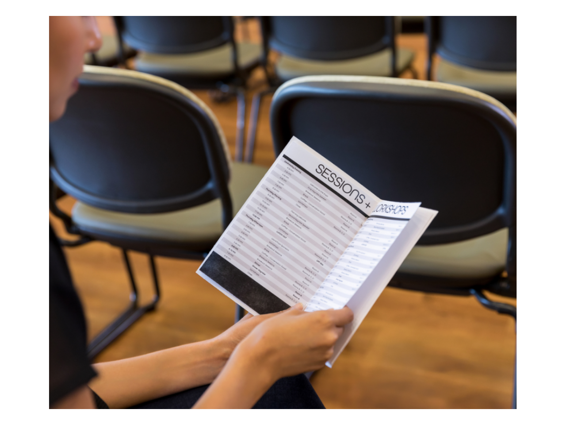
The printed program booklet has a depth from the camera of 1.03 m.
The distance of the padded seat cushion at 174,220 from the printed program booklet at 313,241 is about 0.50 m.
